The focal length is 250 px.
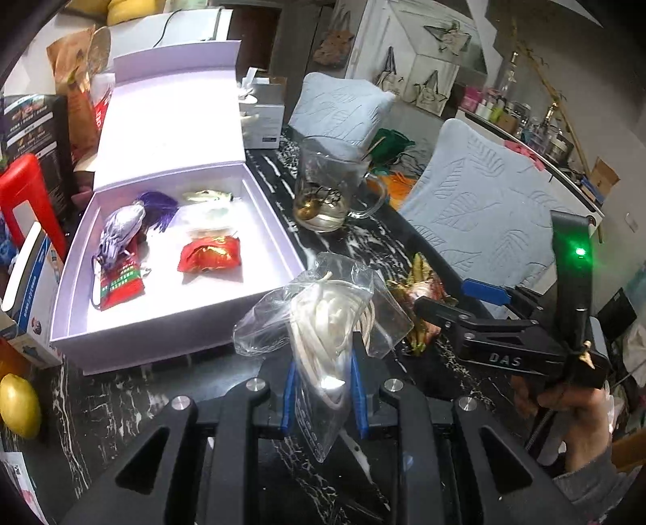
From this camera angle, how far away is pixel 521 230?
41.7 centimetres

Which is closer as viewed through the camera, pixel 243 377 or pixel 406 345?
pixel 243 377

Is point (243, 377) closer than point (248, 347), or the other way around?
point (248, 347)

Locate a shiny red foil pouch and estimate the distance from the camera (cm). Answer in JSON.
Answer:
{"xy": [210, 257], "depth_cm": 22.1}

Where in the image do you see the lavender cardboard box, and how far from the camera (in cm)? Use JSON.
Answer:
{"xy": [161, 335], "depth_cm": 15.0}

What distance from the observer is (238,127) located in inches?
11.87

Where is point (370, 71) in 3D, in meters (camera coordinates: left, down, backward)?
(-0.396, -1.606, -1.468)

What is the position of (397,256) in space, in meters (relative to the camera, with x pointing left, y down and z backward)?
(-0.103, -0.022, -0.327)

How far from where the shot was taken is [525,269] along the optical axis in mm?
411

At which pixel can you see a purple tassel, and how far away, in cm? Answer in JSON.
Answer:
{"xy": [159, 208], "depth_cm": 26.0}

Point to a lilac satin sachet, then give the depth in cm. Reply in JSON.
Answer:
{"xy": [121, 234], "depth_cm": 18.5}

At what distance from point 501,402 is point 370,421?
25.2 cm

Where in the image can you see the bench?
[121,400]

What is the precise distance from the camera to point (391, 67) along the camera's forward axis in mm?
1475

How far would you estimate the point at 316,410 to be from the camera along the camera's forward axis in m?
0.102

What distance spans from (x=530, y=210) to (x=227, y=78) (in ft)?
2.186

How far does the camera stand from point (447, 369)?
21.9cm

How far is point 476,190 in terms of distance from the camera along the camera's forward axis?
0.488 metres

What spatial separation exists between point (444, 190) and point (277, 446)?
0.621 meters

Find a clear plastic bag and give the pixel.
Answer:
[323, 323]

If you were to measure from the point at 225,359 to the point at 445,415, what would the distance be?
0.565 ft

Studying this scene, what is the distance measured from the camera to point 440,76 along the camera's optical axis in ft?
5.505

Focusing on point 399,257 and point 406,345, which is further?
point 399,257
